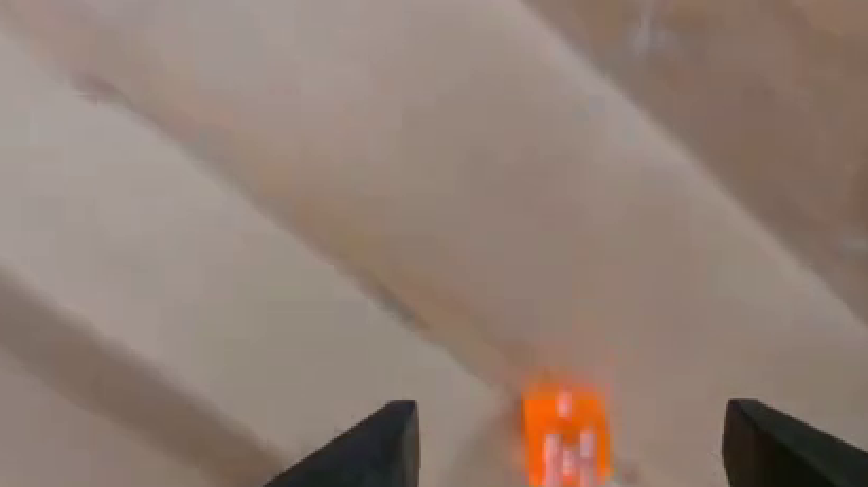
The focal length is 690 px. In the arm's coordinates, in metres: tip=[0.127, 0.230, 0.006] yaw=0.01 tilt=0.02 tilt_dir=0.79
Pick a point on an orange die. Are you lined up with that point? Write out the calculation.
Orange die: pixel (568, 445)
Where the gripper would land: (572, 364)
Error right in the picture: about -0.001 m
Error up in the picture: about -0.014 m
Picture right, in the arm's axes = (cos(yaw), sin(yaw)) = (cos(0.01), sin(0.01)) = (1.000, 0.010)
Picture up, in the arm's axes = (-sin(yaw), cos(yaw)) = (-0.010, 1.000)
Move = error right * picture right + error up * picture up = -0.001 * (1.000, 0.010) + (-0.014) * (-0.010, 1.000) = (-0.001, -0.014) m
Target = tip + move = (0.127, 0.230) + (-0.001, -0.014) = (0.126, 0.216) m
Length of the move = sqrt((-0.001)^2 + (-0.014)^2) = 0.014 m
Lined up (within 0.02 m)? 0.014 < 0.02, so yes
